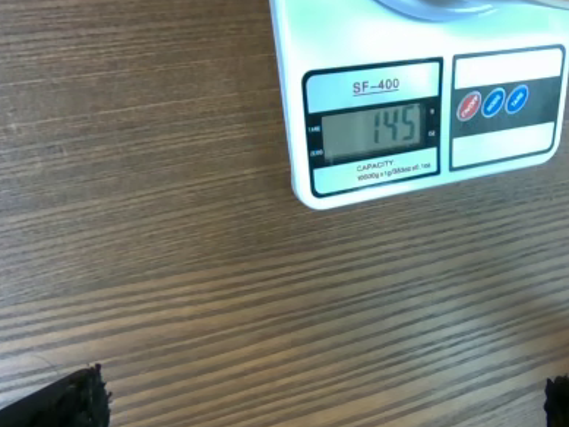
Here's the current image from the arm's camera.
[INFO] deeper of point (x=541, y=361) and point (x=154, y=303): point (x=541, y=361)
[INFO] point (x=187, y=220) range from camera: 0.22 m
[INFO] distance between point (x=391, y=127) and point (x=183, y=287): 0.12 m
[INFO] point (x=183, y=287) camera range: 0.23 m
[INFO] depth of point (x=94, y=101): 0.20 m
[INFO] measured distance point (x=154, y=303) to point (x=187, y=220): 0.04 m
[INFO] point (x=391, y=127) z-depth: 0.21 m
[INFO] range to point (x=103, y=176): 0.21 m
